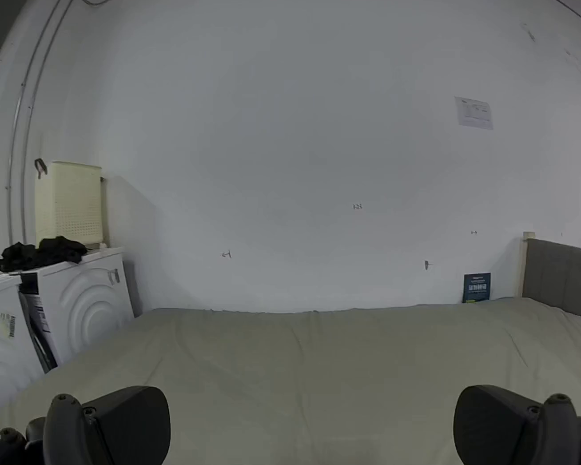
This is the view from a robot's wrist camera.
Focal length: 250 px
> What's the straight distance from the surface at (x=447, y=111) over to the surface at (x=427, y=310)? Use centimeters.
99.1 cm.
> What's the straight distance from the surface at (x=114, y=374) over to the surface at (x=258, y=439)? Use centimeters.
53.1 cm.
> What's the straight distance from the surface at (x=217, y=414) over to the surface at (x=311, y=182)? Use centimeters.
98.7 cm.
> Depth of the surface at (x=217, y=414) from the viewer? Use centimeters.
45.3 cm.
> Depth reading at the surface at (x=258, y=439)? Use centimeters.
38.0 cm.
